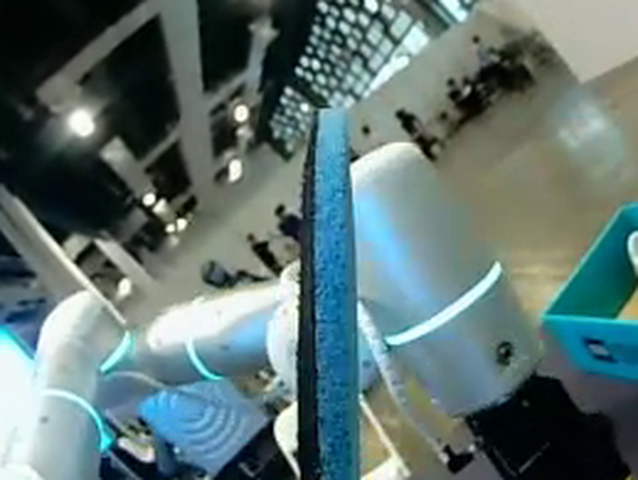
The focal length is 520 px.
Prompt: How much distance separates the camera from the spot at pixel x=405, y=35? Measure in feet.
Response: 25.1 ft

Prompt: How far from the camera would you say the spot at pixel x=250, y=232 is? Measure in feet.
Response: 26.5 ft

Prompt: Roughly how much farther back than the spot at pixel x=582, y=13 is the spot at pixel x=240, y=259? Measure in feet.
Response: 9.6 ft

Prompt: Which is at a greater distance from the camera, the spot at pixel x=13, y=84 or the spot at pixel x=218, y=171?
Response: the spot at pixel x=218, y=171

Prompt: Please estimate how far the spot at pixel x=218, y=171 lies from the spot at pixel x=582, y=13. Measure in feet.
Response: 18.9 ft

